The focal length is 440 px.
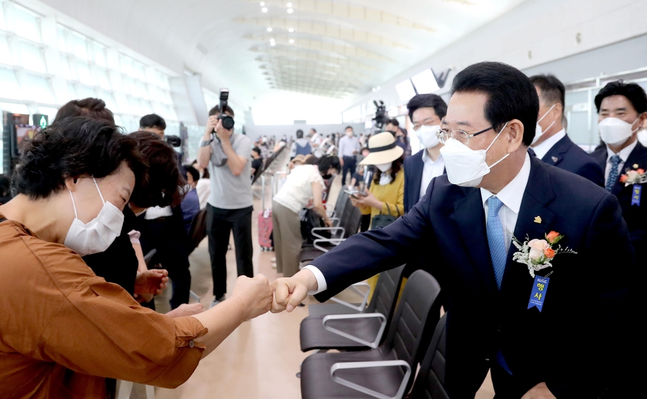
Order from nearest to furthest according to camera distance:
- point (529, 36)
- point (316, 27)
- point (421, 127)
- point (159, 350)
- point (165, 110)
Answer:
point (159, 350) → point (421, 127) → point (529, 36) → point (165, 110) → point (316, 27)

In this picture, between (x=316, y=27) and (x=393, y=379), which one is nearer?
(x=393, y=379)

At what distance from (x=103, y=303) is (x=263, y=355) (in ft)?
8.31

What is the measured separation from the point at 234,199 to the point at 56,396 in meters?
2.77

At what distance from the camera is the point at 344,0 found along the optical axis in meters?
14.9

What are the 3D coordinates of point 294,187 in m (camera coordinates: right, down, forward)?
(-0.31, -0.12, 4.68)

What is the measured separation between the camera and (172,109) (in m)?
17.5

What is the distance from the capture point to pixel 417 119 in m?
2.97

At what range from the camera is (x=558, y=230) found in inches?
50.4

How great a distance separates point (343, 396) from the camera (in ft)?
6.71

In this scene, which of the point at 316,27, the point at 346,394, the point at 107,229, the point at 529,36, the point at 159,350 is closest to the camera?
the point at 159,350

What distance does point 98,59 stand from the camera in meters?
10.8

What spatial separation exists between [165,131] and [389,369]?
12.4 m

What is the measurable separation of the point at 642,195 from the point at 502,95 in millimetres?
2080

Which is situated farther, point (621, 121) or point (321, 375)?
point (621, 121)

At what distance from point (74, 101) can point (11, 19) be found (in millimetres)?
5709

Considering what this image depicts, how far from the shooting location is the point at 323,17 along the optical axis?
17547 mm

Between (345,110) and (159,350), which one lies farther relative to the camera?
(345,110)

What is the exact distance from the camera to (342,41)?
22016 mm

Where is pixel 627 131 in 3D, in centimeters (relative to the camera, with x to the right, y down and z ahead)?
(204, -46, 295)

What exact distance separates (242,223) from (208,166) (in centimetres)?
101

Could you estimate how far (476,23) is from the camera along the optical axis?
37.3ft

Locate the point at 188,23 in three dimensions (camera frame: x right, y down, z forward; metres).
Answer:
(-4.96, -6.47, 16.17)
